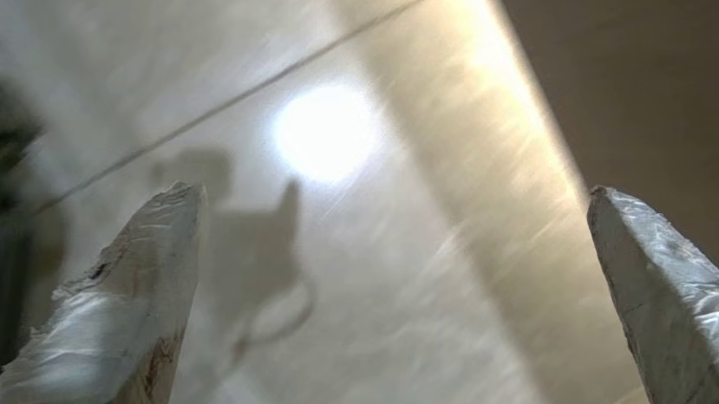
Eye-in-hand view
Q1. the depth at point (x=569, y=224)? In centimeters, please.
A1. The camera is 70.0 cm from point (x=569, y=224).

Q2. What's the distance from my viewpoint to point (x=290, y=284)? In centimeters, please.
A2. It's about 64.6 cm away.

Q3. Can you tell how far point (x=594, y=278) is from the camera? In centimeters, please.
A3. 71.7 cm from the camera.

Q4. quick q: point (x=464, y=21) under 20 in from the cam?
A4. No

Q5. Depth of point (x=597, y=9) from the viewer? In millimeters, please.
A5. Depth: 332 mm.

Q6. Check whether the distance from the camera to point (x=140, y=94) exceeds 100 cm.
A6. No

